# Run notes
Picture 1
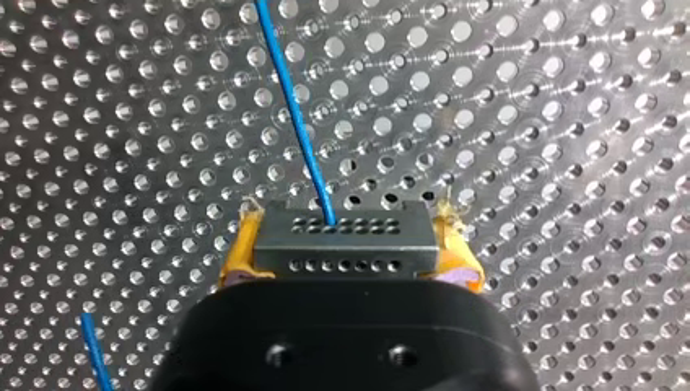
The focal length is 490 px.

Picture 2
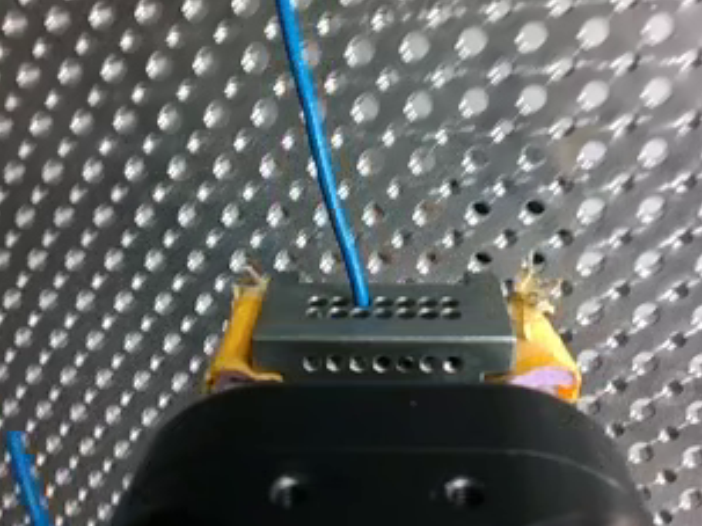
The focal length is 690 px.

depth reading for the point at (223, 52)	259 mm.
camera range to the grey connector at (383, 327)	122 mm.
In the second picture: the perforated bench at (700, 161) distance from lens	227 mm.
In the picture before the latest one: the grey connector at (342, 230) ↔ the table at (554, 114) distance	149 mm.
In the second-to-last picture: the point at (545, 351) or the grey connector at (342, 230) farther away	The point at (545, 351).
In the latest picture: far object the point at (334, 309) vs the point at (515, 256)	The point at (515, 256).
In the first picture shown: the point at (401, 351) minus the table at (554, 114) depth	-154 mm.
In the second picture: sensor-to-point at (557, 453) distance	76 mm.
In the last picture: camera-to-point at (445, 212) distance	257 mm.
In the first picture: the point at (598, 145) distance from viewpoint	231 mm.
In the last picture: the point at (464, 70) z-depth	238 mm.
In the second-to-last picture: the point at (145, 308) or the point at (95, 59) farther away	The point at (145, 308).
